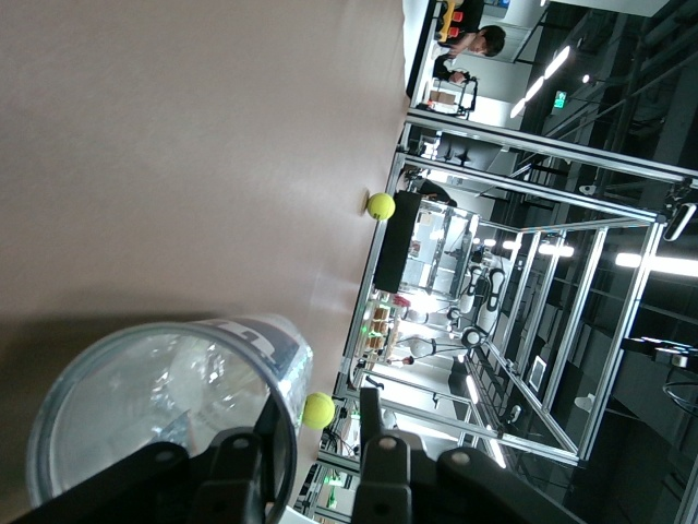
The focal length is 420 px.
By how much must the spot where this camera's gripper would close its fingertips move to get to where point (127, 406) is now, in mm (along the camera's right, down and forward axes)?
(-91, 1, 25)

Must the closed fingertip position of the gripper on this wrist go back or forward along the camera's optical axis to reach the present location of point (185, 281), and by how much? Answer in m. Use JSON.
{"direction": "forward", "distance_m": 0.076}

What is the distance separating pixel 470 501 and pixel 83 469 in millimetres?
153

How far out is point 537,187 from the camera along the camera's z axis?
74.16 inches

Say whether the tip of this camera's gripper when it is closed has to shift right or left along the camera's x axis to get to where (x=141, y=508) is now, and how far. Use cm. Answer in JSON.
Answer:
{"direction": "left", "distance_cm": 4.0}

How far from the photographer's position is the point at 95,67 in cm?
14.1

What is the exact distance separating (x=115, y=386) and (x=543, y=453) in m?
2.202

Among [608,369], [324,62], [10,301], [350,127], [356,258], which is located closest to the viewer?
[10,301]

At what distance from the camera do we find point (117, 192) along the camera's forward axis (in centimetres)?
16.7

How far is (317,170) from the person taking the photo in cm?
47.1

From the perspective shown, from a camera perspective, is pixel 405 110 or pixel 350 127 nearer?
pixel 350 127

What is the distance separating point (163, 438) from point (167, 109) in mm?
158

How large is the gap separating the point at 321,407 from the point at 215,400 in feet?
1.941

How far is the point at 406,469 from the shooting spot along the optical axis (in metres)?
0.107

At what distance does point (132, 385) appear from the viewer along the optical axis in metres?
0.190

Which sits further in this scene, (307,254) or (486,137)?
(486,137)

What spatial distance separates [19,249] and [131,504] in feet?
0.286

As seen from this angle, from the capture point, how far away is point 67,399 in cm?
15.3

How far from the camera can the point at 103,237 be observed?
16.5cm

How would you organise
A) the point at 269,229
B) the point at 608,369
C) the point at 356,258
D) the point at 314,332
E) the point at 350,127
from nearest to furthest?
the point at 269,229 < the point at 350,127 < the point at 314,332 < the point at 356,258 < the point at 608,369

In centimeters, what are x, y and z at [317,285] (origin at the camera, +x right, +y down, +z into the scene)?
(-5.3, 2.9, 65.0)

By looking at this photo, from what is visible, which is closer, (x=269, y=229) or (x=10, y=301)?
(x=10, y=301)

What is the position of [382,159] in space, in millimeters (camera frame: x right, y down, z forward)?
(77, -275, 1091)

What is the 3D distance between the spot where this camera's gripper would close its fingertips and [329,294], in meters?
0.641

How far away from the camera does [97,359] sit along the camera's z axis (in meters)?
0.159

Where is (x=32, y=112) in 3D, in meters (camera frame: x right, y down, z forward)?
(-0.094, -0.045, 0.123)
